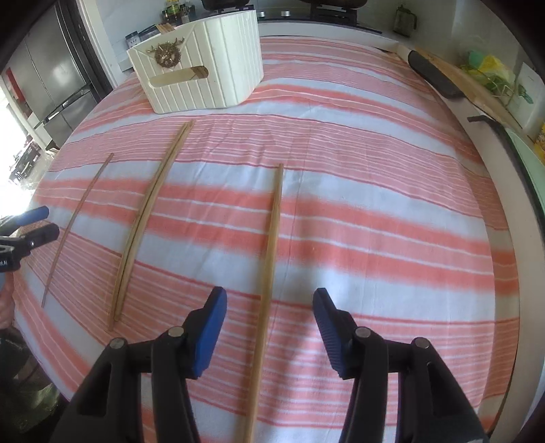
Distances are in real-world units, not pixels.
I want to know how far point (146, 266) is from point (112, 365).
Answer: about 108 millimetres
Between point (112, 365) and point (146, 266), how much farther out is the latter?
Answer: about 98 millimetres
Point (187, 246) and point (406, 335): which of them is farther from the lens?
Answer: point (187, 246)
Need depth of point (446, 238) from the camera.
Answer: about 134 millimetres
